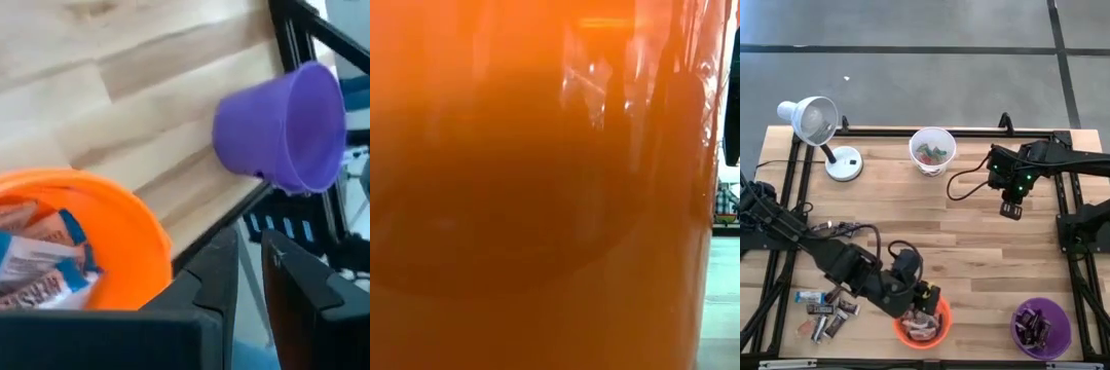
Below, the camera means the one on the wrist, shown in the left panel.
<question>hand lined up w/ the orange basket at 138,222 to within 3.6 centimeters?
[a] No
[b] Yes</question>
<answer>[a]</answer>
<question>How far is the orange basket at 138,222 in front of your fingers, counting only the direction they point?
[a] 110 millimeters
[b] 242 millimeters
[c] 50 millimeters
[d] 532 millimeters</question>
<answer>[a]</answer>
